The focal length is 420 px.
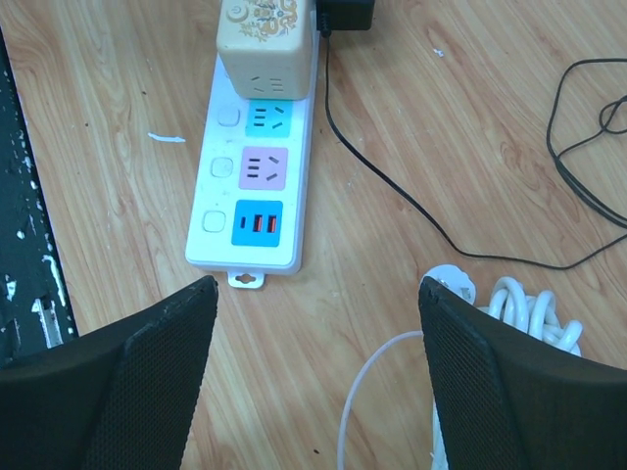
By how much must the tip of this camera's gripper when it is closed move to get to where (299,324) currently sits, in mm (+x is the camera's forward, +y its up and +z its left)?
(158, -46, 11)

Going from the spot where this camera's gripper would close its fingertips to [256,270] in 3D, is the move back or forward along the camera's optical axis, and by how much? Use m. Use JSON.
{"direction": "forward", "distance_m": 0.152}

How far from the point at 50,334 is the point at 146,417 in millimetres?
279

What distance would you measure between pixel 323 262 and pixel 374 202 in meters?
0.062

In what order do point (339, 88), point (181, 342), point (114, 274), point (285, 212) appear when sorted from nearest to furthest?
point (181, 342) < point (285, 212) < point (114, 274) < point (339, 88)

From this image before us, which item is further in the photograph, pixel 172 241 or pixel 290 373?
pixel 172 241

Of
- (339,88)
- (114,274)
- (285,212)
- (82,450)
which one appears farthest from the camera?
(339,88)

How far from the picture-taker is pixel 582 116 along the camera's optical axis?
1.076 ft

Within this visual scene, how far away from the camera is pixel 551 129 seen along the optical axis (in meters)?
0.328

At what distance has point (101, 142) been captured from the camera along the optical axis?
364mm

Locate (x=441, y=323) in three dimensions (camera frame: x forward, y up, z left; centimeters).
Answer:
(11.7, -2.5, -3.6)

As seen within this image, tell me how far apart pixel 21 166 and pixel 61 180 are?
0.040 metres

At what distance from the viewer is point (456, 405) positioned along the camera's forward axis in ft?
0.340

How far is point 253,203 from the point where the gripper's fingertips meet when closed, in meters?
0.164

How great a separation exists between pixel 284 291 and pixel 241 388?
74 millimetres

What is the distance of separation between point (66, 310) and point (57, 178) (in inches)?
4.40

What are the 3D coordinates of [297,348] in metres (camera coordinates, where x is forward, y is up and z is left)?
(0.303, -0.081, 0.011)

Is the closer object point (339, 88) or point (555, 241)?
point (555, 241)

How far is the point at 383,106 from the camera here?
347mm

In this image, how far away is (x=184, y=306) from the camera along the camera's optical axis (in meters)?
0.120

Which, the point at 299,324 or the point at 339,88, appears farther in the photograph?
the point at 339,88

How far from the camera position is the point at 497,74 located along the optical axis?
1.133 feet

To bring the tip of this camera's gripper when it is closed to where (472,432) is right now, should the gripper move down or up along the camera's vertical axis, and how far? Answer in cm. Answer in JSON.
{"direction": "down", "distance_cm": 2.5}

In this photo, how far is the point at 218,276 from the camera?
32.1 centimetres

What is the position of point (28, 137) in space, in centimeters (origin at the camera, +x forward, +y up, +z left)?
(37.5, 8.5, 24.7)

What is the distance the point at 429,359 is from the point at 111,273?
0.278 m

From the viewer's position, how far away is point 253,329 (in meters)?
0.309
